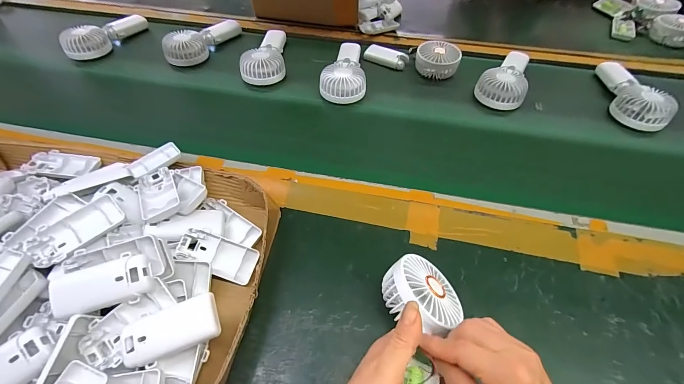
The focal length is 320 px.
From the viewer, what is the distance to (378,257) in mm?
427

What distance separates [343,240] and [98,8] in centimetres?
95.6

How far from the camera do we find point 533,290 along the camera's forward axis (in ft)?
1.307

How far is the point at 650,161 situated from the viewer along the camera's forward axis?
50.9cm

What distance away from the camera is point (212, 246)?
40.9 centimetres

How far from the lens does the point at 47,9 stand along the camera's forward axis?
3.042 ft

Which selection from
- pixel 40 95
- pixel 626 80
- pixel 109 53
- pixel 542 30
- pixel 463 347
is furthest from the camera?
pixel 40 95

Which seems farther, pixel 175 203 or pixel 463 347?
pixel 175 203

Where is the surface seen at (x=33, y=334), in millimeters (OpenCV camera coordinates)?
(-302, 140, 314)

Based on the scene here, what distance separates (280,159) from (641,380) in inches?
21.50

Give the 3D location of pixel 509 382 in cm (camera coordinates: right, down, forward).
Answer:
(11.9, 13.6, 22.8)

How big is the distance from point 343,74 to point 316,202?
261mm

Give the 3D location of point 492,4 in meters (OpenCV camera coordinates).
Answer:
(0.415, -0.517, 0.882)

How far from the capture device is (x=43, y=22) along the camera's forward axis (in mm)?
926

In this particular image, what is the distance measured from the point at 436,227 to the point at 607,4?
81.4 centimetres

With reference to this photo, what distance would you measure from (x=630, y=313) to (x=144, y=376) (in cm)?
53.4

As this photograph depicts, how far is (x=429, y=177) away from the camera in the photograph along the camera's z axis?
1.838ft

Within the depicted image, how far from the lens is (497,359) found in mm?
239

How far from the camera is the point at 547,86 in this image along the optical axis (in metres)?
0.632

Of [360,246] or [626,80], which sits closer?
[360,246]

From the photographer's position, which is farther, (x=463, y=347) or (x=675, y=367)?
(x=675, y=367)

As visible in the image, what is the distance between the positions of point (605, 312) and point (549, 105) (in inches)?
15.08

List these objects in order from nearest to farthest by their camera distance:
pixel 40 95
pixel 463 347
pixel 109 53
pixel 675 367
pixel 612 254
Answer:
pixel 463 347 → pixel 675 367 → pixel 612 254 → pixel 109 53 → pixel 40 95
